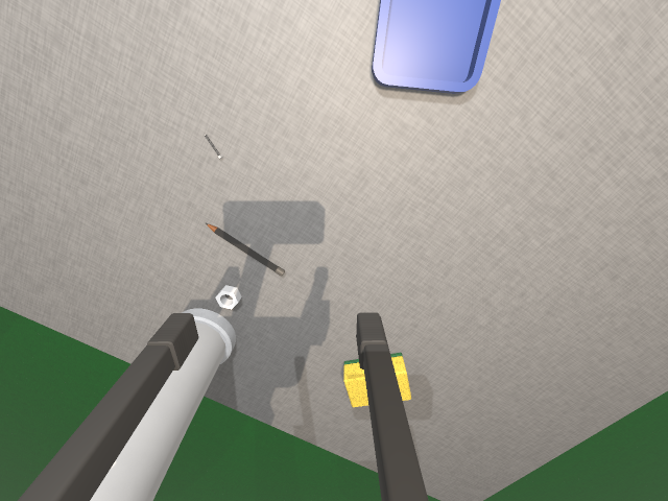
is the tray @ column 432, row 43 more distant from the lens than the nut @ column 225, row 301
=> No
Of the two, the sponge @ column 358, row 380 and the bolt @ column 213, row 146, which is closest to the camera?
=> The bolt
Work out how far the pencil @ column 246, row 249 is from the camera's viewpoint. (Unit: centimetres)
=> 33.4 cm
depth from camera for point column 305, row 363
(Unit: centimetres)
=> 41.6 cm
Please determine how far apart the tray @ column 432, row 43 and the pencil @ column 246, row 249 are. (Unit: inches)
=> 11.0 in
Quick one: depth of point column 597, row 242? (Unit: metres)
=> 0.325 m
